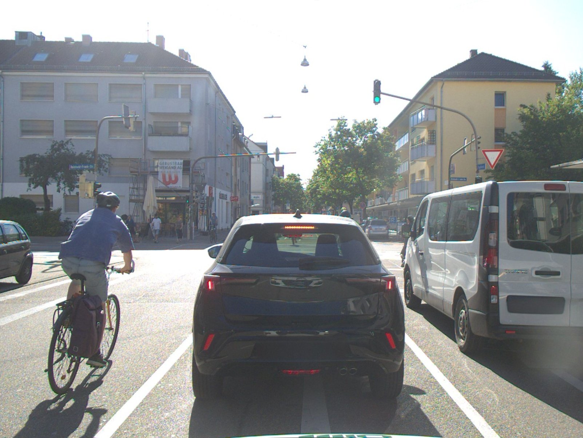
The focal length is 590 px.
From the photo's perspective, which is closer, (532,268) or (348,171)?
(532,268)

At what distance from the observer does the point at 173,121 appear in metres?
47.1

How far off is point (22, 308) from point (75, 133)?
1576 inches

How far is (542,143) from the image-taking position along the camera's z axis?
39.9 m

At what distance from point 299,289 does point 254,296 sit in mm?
355

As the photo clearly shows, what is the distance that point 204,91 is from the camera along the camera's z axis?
47.1 meters

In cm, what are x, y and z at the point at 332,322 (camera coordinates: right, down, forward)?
(31, 75, 448)

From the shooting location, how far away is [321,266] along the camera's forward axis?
4.58 metres

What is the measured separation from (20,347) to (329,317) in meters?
4.44

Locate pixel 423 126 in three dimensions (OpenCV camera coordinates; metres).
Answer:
(11.32, -7.58, 50.14)

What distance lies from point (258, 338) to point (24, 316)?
6.39 m

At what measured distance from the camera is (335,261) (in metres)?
4.65

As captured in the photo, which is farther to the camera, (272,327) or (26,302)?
(26,302)

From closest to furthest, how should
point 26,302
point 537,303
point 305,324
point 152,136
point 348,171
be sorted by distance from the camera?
point 305,324 < point 537,303 < point 26,302 < point 152,136 < point 348,171

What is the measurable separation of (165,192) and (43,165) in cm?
1018

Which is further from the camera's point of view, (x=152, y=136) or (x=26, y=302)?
(x=152, y=136)

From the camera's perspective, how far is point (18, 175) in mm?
47336

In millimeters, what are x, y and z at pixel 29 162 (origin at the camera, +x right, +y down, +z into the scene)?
(-17302, -3535, 39566)

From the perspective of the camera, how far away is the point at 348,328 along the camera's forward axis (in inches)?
179

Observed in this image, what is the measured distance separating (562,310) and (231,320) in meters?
3.63

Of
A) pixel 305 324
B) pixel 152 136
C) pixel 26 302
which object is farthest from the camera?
pixel 152 136

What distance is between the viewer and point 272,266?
15.1 feet

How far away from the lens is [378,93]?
2210 centimetres
